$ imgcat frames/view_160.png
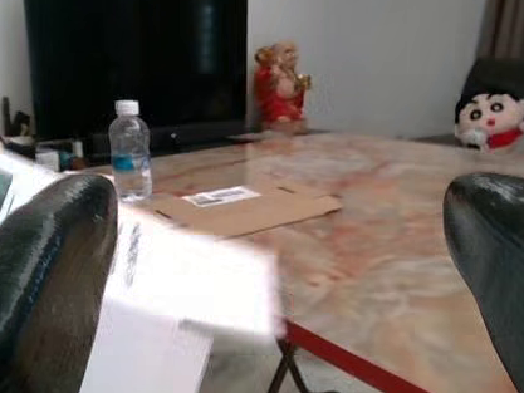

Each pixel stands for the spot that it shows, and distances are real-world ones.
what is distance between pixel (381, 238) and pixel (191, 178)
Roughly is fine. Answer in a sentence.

It's about 351 mm.

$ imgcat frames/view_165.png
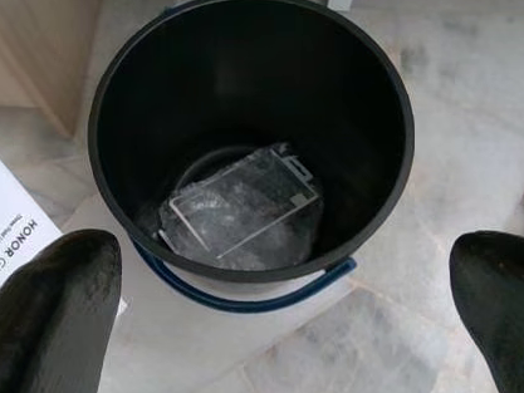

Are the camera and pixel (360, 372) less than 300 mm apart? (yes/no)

No.

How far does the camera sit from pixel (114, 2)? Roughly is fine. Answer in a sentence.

I'd estimate 801 mm.

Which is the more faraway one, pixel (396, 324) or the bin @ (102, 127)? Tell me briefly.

Probably pixel (396, 324).

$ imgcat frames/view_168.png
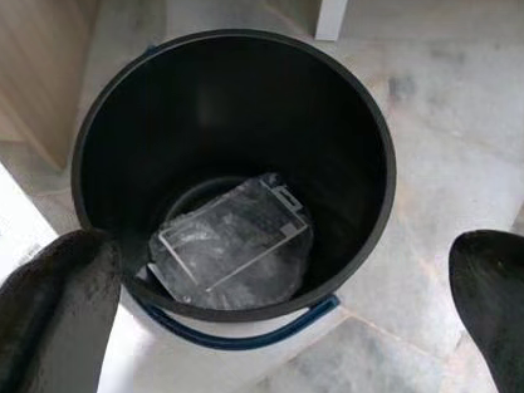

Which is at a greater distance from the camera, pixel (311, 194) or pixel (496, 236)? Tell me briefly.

pixel (311, 194)

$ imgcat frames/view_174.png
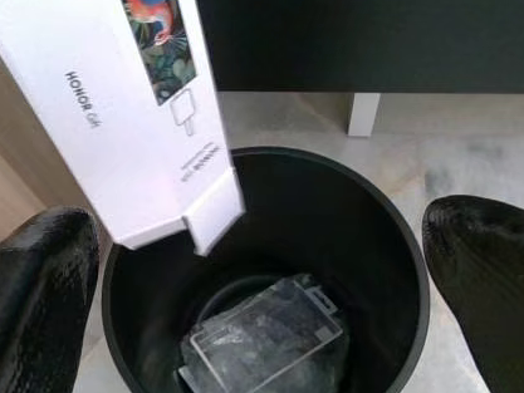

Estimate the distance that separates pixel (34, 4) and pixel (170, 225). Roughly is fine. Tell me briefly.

~195 mm

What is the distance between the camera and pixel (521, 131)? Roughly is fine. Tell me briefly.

850 mm, roughly.

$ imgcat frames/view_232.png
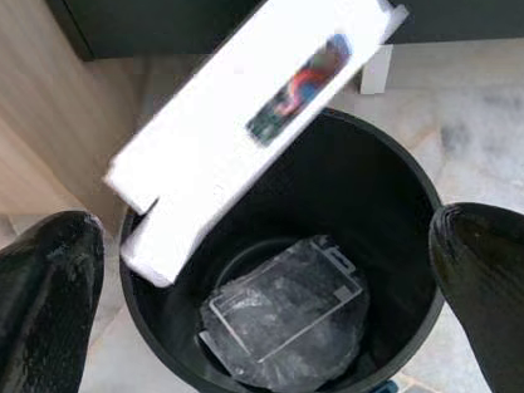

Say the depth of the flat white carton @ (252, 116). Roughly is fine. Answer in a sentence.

The camera is 430 mm from the flat white carton @ (252, 116).

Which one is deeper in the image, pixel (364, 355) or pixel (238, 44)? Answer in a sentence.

My answer is pixel (364, 355).

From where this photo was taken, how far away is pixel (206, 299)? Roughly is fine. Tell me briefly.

Depth: 665 mm.

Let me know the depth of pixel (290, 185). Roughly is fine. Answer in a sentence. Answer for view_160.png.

I'd say 718 mm.

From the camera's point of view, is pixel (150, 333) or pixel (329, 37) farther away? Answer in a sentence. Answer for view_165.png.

That would be pixel (150, 333).

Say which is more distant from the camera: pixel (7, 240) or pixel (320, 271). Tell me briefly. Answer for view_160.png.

Farther: pixel (320, 271)

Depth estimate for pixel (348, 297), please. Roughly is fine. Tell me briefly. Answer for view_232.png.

Roughly 655 mm.

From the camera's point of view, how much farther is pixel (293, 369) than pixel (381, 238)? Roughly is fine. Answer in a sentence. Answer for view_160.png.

Depth difference is 528 mm.

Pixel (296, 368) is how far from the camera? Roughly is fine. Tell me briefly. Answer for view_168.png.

649 mm.

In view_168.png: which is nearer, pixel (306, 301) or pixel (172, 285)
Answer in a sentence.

Pixel (306, 301) is the nearer one.

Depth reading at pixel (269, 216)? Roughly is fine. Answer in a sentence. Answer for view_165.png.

Pixel (269, 216) sits about 665 mm away.

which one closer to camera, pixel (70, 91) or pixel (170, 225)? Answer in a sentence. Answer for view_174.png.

Pixel (70, 91) sits closer.

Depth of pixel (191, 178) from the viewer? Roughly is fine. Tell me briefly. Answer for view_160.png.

Somewhere near 789 mm.

